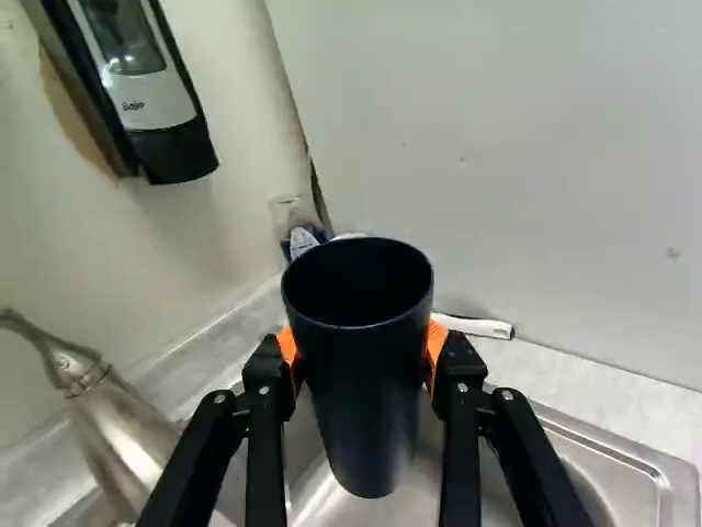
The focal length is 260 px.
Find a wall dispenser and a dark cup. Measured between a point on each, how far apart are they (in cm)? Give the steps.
Wall dispenser: at (113, 49), depth ~ 24.9 cm
Dark cup: at (357, 295), depth ~ 17.7 cm
Gap across the image ~ 34.2 cm
Depth gap = 24.9 - 17.7 = 7.2 cm
Straight-line distance = sqrt(gap across the image**2 + depth gap**2) = sqrt(34.2**2 + 7.2**2) = 34.9 cm
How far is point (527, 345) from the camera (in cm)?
37.6
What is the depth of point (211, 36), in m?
0.38
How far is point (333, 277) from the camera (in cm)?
16.9
